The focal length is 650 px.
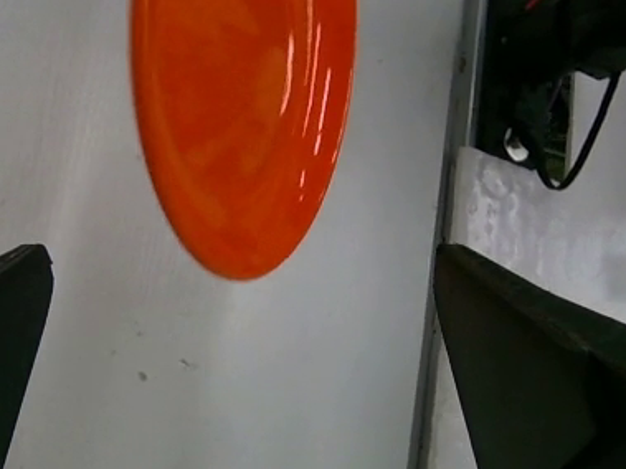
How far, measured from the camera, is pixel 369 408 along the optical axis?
1.514 feet

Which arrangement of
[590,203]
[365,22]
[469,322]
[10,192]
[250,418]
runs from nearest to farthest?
[469,322]
[10,192]
[250,418]
[365,22]
[590,203]

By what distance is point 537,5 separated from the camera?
580 mm

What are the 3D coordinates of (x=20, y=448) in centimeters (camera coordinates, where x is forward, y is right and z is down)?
(33.6, -15.4, 11.3)

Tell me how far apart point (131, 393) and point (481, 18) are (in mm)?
406

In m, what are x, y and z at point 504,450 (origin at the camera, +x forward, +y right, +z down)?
(0.114, 0.032, 0.036)

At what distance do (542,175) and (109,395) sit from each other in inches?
15.52

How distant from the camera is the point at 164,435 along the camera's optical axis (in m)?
0.380

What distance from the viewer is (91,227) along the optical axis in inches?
14.34

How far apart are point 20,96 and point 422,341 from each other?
32.4 cm

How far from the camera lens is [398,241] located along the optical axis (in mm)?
487

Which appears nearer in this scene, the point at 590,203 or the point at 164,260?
the point at 164,260

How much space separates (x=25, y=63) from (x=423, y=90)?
300mm

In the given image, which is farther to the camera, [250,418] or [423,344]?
[423,344]

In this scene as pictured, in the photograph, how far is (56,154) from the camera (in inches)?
14.01

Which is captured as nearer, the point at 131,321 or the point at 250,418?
the point at 131,321

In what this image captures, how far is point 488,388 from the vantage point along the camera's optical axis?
121 mm

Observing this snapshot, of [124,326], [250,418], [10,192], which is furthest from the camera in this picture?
[250,418]

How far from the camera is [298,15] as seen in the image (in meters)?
0.227

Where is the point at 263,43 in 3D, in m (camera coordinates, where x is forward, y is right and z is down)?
(0.212, -0.017, -0.064)

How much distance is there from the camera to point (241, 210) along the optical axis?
203 millimetres

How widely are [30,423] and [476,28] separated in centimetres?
44.4

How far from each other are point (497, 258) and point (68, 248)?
0.338m
